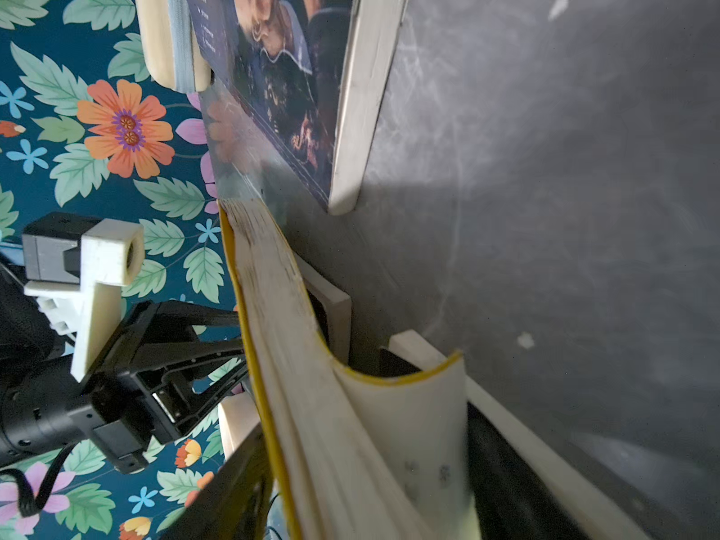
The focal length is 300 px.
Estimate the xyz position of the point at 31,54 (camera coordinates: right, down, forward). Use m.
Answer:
(-0.342, -0.210, 0.319)

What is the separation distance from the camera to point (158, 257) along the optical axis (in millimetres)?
411

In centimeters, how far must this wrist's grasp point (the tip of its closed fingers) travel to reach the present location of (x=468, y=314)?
4.8

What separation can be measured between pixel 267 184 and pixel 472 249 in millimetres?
171

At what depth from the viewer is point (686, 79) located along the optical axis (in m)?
0.05

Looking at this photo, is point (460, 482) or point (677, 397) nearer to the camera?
point (677, 397)

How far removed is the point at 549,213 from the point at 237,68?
0.19 metres

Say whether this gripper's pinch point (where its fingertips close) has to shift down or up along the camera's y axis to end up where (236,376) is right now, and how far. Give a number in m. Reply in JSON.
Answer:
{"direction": "down", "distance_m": 0.027}

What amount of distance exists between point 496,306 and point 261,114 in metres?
0.15

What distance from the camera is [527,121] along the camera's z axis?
0.07 m

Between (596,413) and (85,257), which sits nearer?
(596,413)

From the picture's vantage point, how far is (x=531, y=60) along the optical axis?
2.66 inches

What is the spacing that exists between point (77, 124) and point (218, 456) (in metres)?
0.46

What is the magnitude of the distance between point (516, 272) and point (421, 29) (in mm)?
73

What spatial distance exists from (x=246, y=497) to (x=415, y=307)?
0.08 m

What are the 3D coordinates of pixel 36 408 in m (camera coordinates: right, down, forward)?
(-0.196, 0.078, 0.191)

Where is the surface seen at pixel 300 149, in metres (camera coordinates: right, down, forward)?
(-0.027, -0.052, 0.139)

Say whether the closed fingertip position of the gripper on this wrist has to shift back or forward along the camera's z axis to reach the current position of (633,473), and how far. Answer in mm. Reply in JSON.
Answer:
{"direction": "back", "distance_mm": 25}

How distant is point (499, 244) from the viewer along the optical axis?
0.276 ft

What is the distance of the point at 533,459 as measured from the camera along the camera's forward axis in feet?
0.28

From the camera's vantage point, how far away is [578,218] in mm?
67

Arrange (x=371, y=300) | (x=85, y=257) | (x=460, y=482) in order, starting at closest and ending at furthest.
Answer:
(x=460, y=482) → (x=371, y=300) → (x=85, y=257)

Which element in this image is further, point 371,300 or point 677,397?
point 371,300

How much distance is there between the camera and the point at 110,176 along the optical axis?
1.214 ft

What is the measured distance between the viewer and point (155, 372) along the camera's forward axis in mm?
197

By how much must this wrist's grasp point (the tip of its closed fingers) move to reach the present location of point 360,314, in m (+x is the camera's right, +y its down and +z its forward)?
(-0.001, -0.027, 0.056)

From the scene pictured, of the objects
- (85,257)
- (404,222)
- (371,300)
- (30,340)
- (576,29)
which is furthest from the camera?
(30,340)
